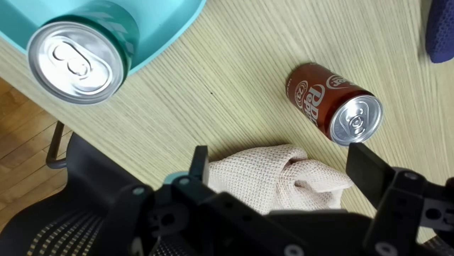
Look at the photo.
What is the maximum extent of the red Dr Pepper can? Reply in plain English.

11.5 centimetres.

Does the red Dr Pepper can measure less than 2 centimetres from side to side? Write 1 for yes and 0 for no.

0

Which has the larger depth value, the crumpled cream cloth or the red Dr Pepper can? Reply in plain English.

The crumpled cream cloth is more distant.

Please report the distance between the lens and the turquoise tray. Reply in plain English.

Close to 26.3 centimetres.

